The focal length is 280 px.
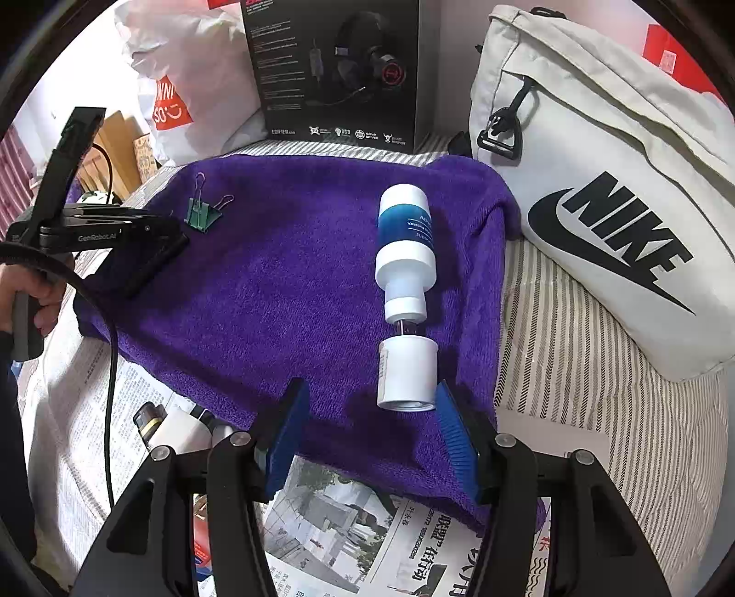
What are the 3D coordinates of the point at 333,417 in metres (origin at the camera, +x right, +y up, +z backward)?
(-0.021, -0.055, -0.139)

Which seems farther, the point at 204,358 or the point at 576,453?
the point at 204,358

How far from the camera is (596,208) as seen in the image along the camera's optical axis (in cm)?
13.0

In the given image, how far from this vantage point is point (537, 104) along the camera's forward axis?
0.127 meters

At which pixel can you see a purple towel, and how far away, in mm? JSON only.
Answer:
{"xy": [285, 294], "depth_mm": 181}

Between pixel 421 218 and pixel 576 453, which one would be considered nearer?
pixel 576 453

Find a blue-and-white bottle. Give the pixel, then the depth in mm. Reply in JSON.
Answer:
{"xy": [407, 247], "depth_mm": 152}

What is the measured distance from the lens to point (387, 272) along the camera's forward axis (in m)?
0.156

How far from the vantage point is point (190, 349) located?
16.2 cm

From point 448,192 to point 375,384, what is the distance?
0.492ft

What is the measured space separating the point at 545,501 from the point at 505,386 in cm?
7.3

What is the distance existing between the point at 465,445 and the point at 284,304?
0.140 meters

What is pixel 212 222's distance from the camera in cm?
22.5

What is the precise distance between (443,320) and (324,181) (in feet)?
0.519

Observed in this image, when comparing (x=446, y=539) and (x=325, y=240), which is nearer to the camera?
(x=446, y=539)

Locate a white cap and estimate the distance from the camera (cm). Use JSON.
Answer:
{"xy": [407, 375], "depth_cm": 12.3}

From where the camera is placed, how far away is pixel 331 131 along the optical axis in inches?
11.45

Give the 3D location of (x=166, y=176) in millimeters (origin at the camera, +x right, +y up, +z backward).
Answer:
(-329, 215, -320)

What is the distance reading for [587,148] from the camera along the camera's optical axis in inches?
4.59

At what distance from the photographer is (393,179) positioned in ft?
0.680
